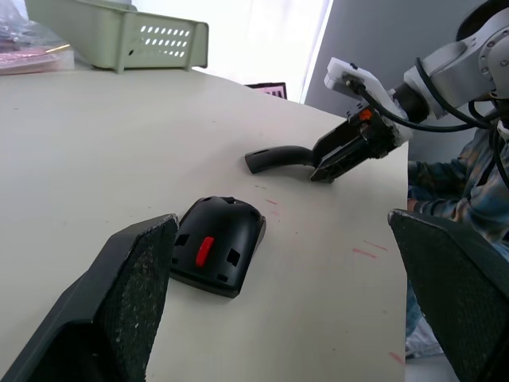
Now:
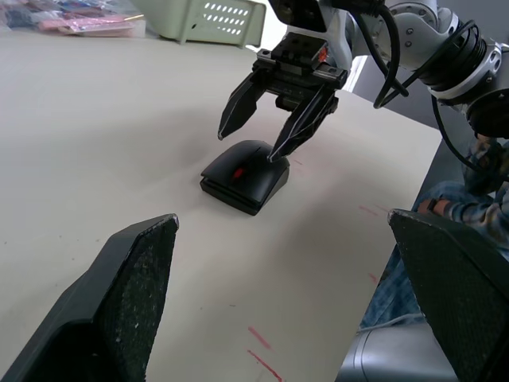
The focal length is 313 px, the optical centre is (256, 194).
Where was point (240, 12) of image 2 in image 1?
[181, 33]
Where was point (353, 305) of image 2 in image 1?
out of view
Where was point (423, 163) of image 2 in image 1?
[400, 177]
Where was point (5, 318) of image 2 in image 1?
out of view
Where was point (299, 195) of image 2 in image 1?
[284, 250]
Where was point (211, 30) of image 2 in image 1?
[151, 55]
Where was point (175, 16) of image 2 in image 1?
[107, 43]
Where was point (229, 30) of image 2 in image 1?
[171, 53]
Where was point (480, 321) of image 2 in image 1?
on the gripper
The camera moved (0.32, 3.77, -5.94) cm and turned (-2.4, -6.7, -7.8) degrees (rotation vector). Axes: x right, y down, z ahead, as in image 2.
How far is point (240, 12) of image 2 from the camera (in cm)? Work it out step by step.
Match in image 1: (181, 33)
Lens distortion: small
With the camera's turn undone = (181, 33) rotated by (2.4, 6.7, 7.8) degrees = (241, 13)
Shift in x = 241 − 240 = 1 px, too small to triangulate
Depth by eye ≈ 75.0 cm
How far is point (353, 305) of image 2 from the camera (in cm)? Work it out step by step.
Match in image 1: out of view, so can't triangulate
Depth by eye ≈ 20.4 cm
